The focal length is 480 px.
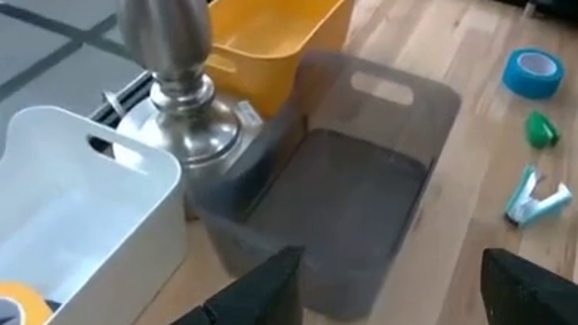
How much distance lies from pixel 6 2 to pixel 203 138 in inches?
95.94

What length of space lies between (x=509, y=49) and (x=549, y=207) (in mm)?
277

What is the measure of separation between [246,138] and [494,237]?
222 millimetres

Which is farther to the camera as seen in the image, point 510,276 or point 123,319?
point 123,319

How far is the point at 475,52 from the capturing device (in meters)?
0.57

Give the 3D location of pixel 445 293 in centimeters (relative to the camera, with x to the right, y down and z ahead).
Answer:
(11.7, 9.8, 34.1)

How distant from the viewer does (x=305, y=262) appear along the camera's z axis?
0.914 feet

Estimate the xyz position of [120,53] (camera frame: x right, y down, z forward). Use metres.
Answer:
(-0.681, -0.441, 2.101)

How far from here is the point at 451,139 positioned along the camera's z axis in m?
0.46

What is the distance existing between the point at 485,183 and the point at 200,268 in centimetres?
25.6

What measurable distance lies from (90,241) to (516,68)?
0.45 metres

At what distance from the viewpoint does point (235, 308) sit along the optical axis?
76 millimetres

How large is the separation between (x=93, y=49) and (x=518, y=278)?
225.4 cm

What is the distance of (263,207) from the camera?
0.40 meters

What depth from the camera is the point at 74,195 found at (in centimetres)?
40.7

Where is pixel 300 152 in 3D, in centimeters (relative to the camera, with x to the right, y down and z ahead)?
(1.2, -0.8, 44.7)

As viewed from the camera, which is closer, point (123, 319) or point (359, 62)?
point (123, 319)

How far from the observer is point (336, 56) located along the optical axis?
1.362 ft

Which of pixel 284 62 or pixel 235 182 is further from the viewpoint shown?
pixel 284 62

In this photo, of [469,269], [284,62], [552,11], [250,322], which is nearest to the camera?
[250,322]

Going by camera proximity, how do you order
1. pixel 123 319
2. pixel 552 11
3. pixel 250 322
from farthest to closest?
pixel 552 11 > pixel 123 319 > pixel 250 322

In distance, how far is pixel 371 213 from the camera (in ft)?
1.29

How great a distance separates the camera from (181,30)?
12.86 inches
